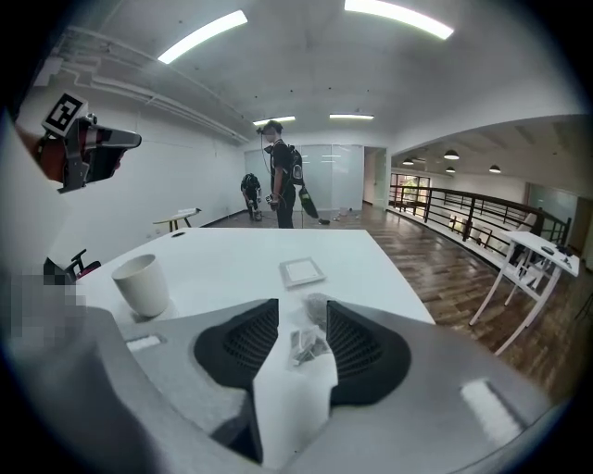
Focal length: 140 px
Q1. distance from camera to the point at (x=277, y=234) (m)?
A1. Roughly 0.457 m from the viewpoint.

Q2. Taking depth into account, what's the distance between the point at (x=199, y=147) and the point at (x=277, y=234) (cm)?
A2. Approximately 380.2 cm.

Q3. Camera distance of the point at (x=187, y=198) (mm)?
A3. Approximately 2499 mm.

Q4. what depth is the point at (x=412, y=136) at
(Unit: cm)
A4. Depth: 252.2 cm.

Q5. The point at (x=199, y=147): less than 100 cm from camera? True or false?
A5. False.

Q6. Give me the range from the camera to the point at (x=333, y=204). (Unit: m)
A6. It's about 4.428 m away.

